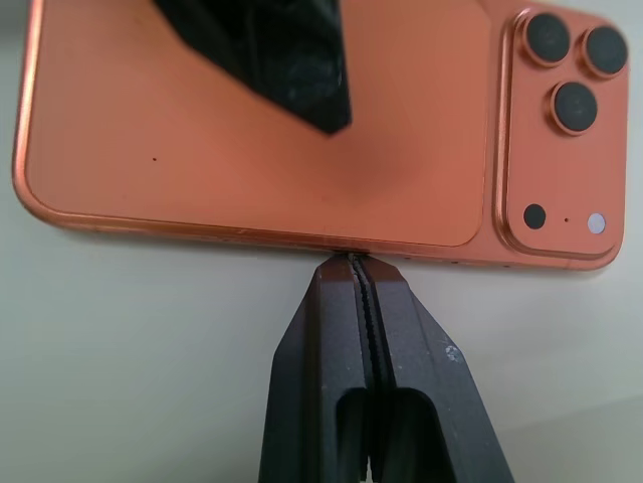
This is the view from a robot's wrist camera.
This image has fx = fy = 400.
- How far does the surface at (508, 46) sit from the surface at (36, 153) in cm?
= 11.6
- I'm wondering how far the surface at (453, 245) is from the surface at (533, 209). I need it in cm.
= 2.4
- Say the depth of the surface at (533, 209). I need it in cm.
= 10.2
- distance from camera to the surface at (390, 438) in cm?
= 6.0
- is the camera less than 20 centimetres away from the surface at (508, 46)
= Yes
